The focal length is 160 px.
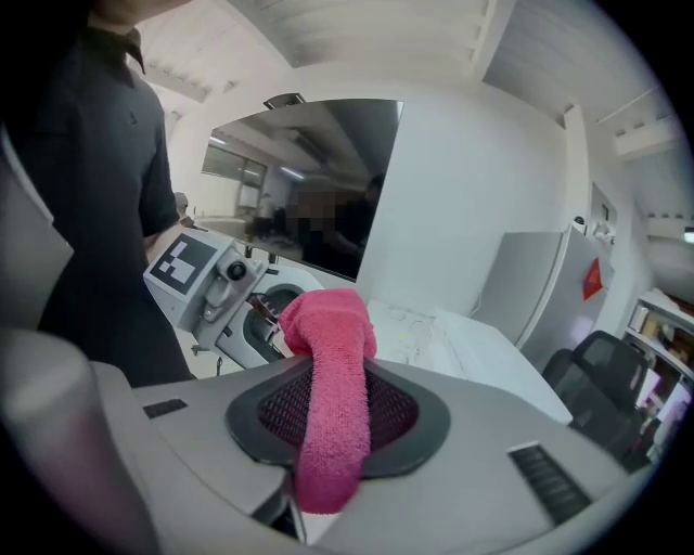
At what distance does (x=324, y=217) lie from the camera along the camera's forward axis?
58.6 cm

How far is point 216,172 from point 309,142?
0.570 meters

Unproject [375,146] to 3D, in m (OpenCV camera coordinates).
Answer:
(0.106, -0.435, 0.468)

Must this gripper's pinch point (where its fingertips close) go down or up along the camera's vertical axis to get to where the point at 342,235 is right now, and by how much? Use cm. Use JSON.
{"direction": "up", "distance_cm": 19.5}

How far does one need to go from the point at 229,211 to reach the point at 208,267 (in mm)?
818

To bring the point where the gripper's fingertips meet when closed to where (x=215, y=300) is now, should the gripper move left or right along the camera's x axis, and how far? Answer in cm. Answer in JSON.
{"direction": "left", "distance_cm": 10.5}

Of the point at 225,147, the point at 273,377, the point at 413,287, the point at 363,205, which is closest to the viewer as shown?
the point at 273,377

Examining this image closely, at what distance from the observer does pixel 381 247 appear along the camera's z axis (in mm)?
1083

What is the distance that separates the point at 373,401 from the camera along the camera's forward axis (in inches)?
3.04

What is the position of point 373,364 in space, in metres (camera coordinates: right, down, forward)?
(0.017, 0.053, 0.088)

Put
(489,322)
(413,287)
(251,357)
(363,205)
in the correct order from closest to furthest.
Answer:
(251,357), (363,205), (489,322), (413,287)

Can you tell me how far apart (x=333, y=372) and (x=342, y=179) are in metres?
0.597

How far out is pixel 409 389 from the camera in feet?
0.202

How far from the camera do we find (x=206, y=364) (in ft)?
1.297

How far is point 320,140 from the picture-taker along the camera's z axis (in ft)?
1.690

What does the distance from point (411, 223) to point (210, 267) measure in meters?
1.080

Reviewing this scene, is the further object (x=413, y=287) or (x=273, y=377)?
(x=413, y=287)

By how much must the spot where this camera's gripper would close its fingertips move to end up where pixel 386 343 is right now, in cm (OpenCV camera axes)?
(20.0, 25.9, 60.1)

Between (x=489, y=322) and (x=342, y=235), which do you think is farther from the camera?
(x=489, y=322)

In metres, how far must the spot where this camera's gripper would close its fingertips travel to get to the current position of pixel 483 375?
0.328

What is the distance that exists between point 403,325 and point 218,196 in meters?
1.257

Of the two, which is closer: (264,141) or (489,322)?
(264,141)

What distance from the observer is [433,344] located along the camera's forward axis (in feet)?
1.368

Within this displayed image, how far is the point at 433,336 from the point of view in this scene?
0.449m

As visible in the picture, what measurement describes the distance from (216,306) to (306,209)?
558 mm

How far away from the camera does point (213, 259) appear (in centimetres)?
12.3

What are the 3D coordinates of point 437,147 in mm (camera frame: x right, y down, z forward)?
(606, -830, 824)
